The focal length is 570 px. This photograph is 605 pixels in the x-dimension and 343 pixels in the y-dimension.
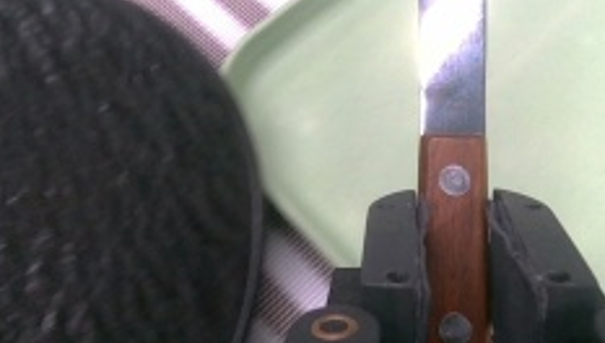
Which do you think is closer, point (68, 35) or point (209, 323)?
point (209, 323)

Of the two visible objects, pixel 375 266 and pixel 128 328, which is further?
pixel 128 328

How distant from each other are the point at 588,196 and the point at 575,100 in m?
0.036

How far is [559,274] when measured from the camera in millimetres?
71

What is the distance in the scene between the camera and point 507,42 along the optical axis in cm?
19.9

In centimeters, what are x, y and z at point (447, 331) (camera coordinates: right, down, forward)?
(2.3, 2.5, 8.6)

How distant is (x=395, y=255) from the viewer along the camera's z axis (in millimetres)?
79

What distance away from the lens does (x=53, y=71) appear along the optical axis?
21.4 centimetres

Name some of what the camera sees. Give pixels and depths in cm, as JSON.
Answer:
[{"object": "brown wooden handle", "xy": [458, 287], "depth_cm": 8.8}]

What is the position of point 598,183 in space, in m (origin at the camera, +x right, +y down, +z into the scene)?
(0.097, 0.003, 0.172)

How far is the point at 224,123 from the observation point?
7.26 inches

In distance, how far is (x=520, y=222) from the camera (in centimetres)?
8.5

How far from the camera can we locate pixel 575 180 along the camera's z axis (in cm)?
17.4

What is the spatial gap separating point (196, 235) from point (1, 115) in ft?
0.289

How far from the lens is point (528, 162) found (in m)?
0.180

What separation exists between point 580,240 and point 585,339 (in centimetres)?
11.3

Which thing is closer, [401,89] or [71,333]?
[71,333]
